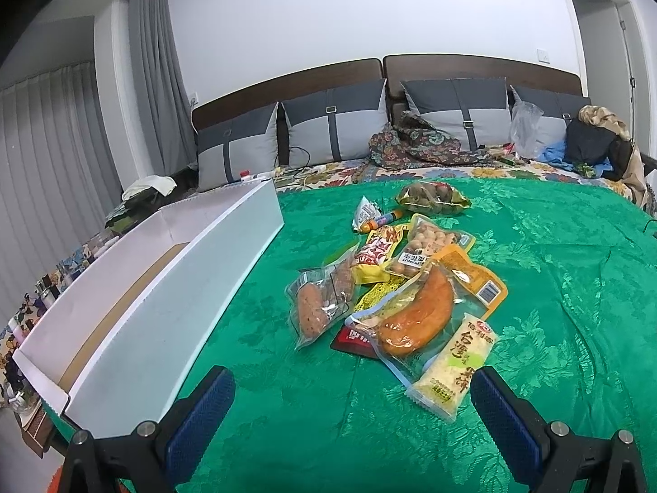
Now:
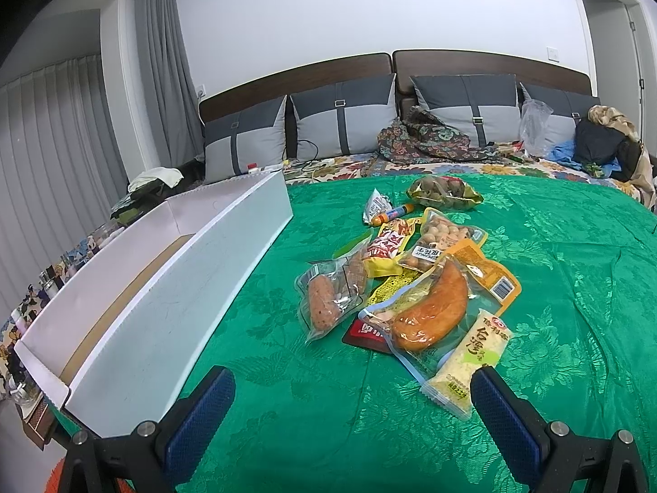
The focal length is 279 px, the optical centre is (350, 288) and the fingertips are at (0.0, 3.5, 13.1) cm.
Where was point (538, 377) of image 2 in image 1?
[524, 379]
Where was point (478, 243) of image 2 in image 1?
[464, 248]
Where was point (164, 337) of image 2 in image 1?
[159, 345]
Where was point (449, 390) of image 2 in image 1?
[434, 394]
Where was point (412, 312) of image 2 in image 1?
[398, 318]
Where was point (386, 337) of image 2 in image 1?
[372, 343]
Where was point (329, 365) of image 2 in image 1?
[318, 371]
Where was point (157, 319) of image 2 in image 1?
[152, 327]
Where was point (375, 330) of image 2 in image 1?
[362, 336]
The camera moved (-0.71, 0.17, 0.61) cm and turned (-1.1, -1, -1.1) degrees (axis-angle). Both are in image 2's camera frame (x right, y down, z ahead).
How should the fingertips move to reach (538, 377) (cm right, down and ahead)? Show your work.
Match in image 1: (524, 379)
Lens distortion: too large to triangulate
Depth ≈ 17.1 cm
Right of the camera ≈ 14.4 cm
Down from the camera ≈ 6.9 cm
Offset = (right, down, depth) - fingertips = (14.4, 6.9, 17.1) - (0.0, 3.5, 13.1) = (14.4, 3.4, 4.0) cm
Would the fingertips close on that exact spot? no
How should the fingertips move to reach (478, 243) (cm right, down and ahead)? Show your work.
Match in image 1: (464, 248)
Lens distortion: small
Corrected for the turn = (464, 248) rotated by (1.1, 1, 1.1) degrees = (471, 244)
Shift in x = 471 - 478 = -7 px, too small to triangulate
Depth ≈ 29.8 cm
Right of the camera ≈ 14.8 cm
Down from the camera ≈ -5.2 cm
Offset = (right, down, depth) - fingertips = (14.8, -5.2, 29.8) - (0.0, 3.5, 13.1) = (14.8, -8.7, 16.7) cm
Would the fingertips close on that exact spot? no
